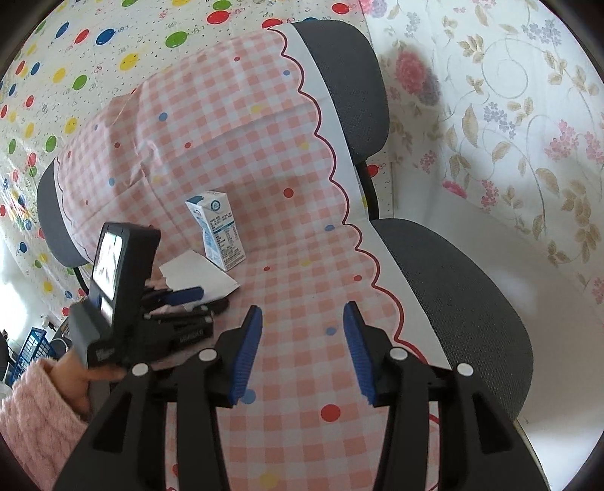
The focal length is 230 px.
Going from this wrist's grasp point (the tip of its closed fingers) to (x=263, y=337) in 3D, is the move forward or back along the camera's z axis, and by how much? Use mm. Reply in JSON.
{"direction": "forward", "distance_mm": 94}

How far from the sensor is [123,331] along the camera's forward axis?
128 mm

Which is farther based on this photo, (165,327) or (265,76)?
(265,76)

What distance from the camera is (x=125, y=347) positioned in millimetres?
128

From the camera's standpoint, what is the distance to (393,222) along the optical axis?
32.2cm

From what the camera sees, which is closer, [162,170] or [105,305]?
[105,305]

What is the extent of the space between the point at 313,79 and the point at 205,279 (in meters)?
0.329

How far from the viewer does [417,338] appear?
0.573 ft

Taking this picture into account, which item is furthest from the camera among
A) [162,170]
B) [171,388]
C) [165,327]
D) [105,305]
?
[162,170]

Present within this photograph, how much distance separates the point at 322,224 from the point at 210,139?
0.706ft

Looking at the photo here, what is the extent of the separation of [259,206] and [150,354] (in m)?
0.264

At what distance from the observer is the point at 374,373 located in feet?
0.236

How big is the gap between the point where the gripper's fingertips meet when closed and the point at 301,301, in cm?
12.4

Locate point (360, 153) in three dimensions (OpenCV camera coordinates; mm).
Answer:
(88, -151, 315)

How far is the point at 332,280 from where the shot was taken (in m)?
0.266

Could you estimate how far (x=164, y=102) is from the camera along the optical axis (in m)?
0.255

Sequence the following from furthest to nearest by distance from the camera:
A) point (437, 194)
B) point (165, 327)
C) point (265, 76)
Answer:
point (437, 194), point (265, 76), point (165, 327)

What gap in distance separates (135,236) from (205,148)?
0.211m

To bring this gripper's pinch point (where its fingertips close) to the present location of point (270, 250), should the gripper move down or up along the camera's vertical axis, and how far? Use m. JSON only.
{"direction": "up", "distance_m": 0.043}

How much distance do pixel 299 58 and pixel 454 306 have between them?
0.372 meters

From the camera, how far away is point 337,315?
0.737 ft

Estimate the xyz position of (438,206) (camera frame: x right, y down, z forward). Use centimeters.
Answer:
(34.9, -12.2, 50.8)

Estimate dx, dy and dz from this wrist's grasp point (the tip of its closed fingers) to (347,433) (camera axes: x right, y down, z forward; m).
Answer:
(0.033, 0.095, 0.004)

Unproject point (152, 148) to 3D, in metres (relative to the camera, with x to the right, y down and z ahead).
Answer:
(-0.228, -0.163, 0.276)

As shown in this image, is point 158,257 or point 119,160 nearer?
point 119,160

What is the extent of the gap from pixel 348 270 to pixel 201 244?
0.255 m

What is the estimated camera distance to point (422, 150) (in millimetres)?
477
